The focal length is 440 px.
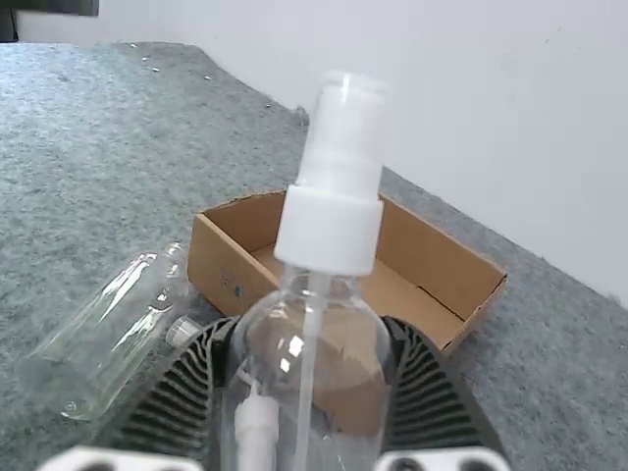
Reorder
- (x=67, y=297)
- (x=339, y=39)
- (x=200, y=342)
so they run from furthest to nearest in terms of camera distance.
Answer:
(x=339, y=39)
(x=67, y=297)
(x=200, y=342)

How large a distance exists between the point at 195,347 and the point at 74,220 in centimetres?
26.3

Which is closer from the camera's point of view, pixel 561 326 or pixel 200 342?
pixel 200 342

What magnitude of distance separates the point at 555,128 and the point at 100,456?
1.481 ft

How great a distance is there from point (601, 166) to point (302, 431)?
41.1 centimetres

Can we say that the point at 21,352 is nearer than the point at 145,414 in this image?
No

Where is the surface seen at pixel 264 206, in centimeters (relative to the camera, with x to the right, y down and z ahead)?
(-4.3, -2.2, 32.2)

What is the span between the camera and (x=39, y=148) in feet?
1.252

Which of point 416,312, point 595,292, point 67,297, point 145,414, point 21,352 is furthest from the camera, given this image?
point 595,292

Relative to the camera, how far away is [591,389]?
322 millimetres

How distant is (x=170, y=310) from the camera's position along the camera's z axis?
27.8cm

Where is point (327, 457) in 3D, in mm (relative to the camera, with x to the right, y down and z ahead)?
(1, 52, 104)

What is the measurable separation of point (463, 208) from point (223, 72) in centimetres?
40.9

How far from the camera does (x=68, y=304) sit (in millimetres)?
262

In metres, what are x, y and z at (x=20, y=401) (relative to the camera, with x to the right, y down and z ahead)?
(-0.145, 0.079, 0.210)

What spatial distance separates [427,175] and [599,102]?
7.10 inches

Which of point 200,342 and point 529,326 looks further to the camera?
point 529,326

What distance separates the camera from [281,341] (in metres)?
0.103

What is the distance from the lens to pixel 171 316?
0.275 meters

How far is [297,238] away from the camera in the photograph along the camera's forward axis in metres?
0.099

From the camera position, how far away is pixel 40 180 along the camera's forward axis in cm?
34.8

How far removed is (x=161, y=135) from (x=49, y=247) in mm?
197

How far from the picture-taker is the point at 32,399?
8.38 inches
